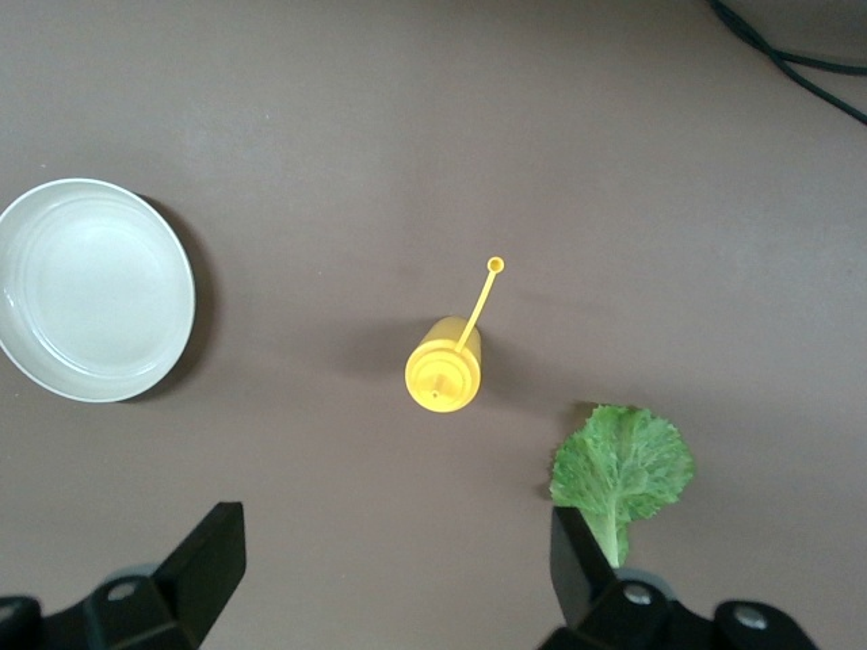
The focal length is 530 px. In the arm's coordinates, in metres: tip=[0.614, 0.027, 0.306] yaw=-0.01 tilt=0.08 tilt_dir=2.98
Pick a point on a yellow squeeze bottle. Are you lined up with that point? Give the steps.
Yellow squeeze bottle: at (443, 369)
Spot straight below the gripper: (436, 399)
Gap right in the picture: about 0.005 m
Gap up in the picture: about 0.018 m
Picture right, in the arm's axes = (cos(yaw), sin(yaw)) = (cos(-0.01), sin(-0.01)) = (1.000, -0.010)
Picture up, in the arm's axes = (-sin(yaw), cos(yaw)) = (0.010, 1.000)
Move = gap right * picture right + gap up * picture up = 0.005 * (1.000, -0.010) + 0.018 * (0.010, 1.000) = (0.005, 0.018) m
Goal = tip + move = (0.614, 0.027) + (0.005, 0.018) = (0.619, 0.045) m
Length of the move = sqrt(0.005^2 + 0.018^2) = 0.019 m
Lined up (within 0.02 m)? 0.019 < 0.02, so yes
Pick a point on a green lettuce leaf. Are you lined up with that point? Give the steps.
Green lettuce leaf: at (625, 466)
Spot straight below the gripper: (436, 399)
Gap right in the picture: about 0.153 m
Gap up in the picture: about -0.092 m
Picture right, in the arm's axes = (cos(yaw), sin(yaw)) = (cos(-0.01), sin(-0.01)) = (1.000, -0.010)
Picture up, in the arm's axes = (-sin(yaw), cos(yaw)) = (0.010, 1.000)
Move = gap right * picture right + gap up * picture up = 0.153 * (1.000, -0.010) + (-0.092) * (0.010, 1.000) = (0.152, -0.094) m
Goal = tip + move = (0.614, 0.027) + (0.152, -0.094) = (0.766, -0.067) m
Length of the move = sqrt(0.152^2 + (-0.094)^2) = 0.179 m
Lined up (within 0.02 m)? 0.179 >= 0.02, so no
